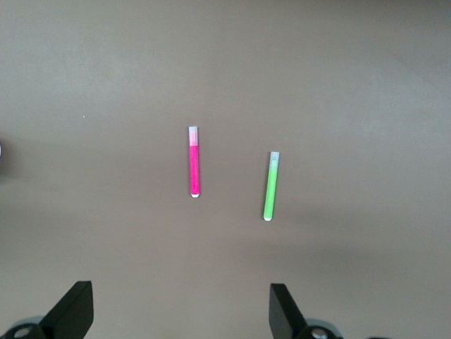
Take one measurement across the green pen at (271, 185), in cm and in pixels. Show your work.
Actual size ≈ 13.1 cm
Edges: (267, 221), (275, 152)
Size in the image = √((275 - 267)² + (221 - 152)²) = 69 px
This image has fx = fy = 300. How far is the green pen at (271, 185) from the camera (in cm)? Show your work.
Depth = focal length · actual size / size in the image = 300 · 13.1 / 69 = 57.0 cm
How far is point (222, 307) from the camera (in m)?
0.618
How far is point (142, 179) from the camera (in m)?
0.575
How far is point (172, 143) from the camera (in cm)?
56.2
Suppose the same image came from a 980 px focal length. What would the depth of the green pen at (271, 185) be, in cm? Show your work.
Depth = focal length · actual size / size in the image = 980 · 13.1 / 69 = 186.1 cm
